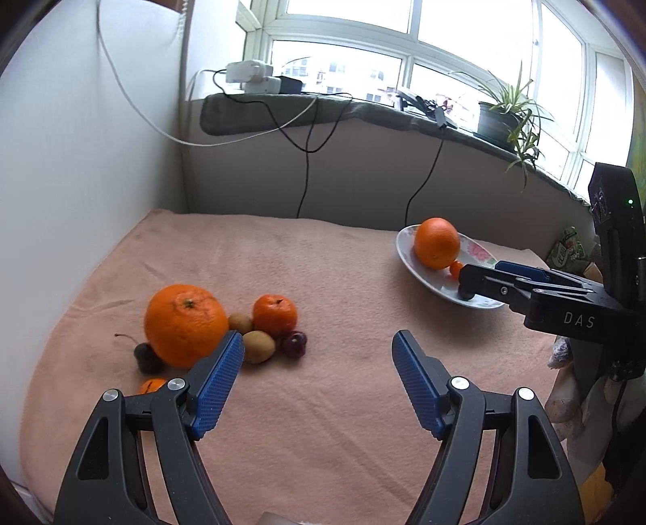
Seen from the camera, the stem seen at 126,336 lies at a depth of 7.2 in.
Along the camera's viewing axis, the spot at 397,154 is 17.5 in out.
Measured from the camera, the closer of the dark red cherry seen at 294,343 and the spot at 496,127 is the dark red cherry seen at 294,343.
The depth at the smaller mandarin seen at 275,315 is 8.1 in.
The salmon-pink towel-covered table seen at 323,263 sits 12.1 in from the camera.
The estimated depth of the spot at 384,82 from the camera is 37.7 in.
The z-distance from the camera to the spot at 351,471 is 5.1 in.
Straight-line distance, the spot at 496,127 to the smaller mandarin seen at 275,315: 27.2 in.
